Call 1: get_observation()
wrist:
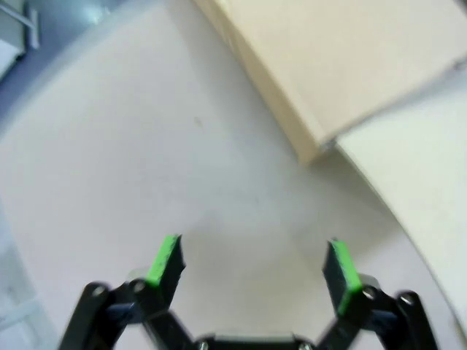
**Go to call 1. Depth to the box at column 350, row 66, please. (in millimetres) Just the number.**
124

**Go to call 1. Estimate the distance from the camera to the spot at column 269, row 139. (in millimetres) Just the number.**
234

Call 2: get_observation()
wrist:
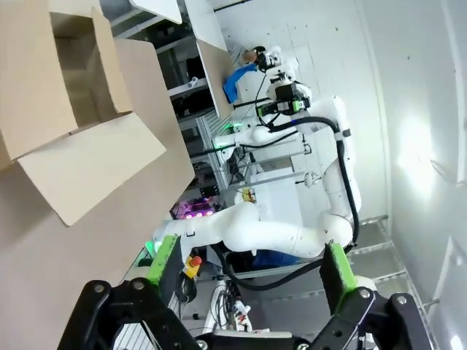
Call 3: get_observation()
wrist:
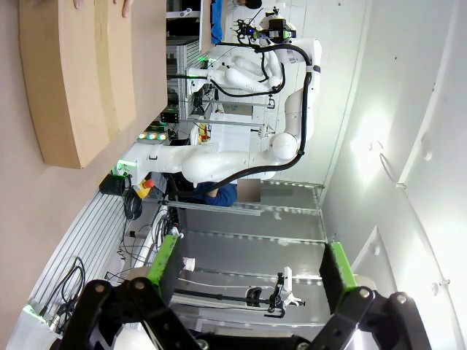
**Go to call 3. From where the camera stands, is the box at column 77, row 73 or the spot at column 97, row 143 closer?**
box at column 77, row 73

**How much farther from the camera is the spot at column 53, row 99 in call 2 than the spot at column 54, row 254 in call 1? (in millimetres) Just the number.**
84

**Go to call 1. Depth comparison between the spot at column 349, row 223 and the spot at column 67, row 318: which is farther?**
spot at column 67, row 318

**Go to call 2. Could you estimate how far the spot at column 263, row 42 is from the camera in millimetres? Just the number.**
2788

